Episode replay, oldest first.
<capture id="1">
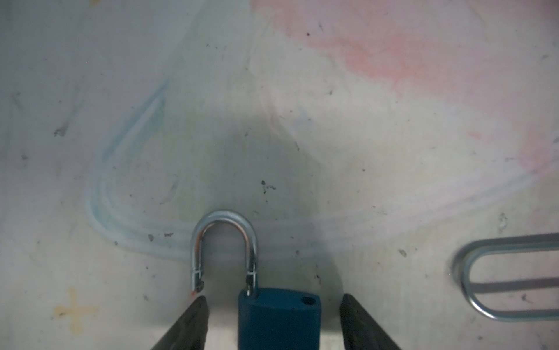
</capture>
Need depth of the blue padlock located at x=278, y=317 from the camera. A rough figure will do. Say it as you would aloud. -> Nine centimetres.
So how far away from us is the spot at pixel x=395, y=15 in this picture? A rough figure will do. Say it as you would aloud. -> Nine centimetres.
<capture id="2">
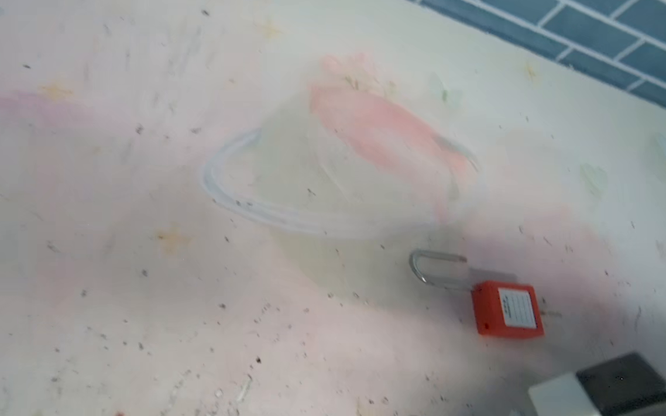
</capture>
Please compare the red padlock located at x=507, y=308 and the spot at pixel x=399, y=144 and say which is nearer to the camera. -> The red padlock located at x=507, y=308.
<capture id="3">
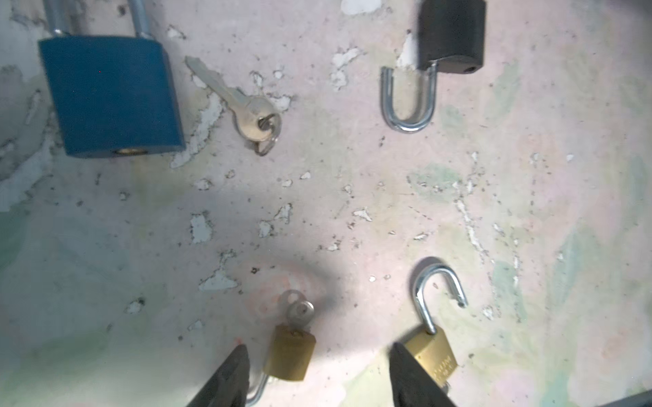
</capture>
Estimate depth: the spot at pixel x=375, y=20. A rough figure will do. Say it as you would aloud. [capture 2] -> Forty-five centimetres.
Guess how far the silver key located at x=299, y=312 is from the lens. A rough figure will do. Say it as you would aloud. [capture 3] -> Eleven centimetres.
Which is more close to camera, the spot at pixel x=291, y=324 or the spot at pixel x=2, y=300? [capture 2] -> The spot at pixel x=2, y=300.
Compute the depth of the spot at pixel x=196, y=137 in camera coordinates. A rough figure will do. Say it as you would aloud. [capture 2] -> Thirty centimetres.
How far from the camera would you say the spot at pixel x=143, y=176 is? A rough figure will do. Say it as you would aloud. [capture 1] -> Ten centimetres.
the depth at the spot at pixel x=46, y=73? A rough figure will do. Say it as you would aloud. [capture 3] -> Eight centimetres.
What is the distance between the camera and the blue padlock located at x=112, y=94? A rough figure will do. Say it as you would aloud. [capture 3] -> Eight centimetres.
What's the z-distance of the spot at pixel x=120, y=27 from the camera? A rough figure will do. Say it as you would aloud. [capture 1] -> Nine centimetres.
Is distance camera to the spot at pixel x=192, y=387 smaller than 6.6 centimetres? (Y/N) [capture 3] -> N.
